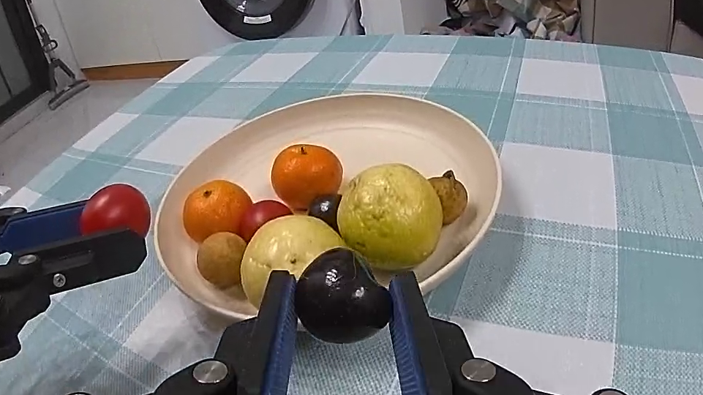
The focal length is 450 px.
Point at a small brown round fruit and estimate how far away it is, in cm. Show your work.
Pixel: (222, 260)
Edge pixels: (215, 285), (224, 231)
Span in the image = √((224 - 215)² + (285 - 231)²) = 55 px
Actual span ≈ 2.9 cm
Depth = focal length · actual span / span in the image = 450 · 2.9 / 55 = 23.7 cm
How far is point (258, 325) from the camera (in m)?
0.10
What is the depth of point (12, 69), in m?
2.17
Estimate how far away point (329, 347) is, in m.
0.20
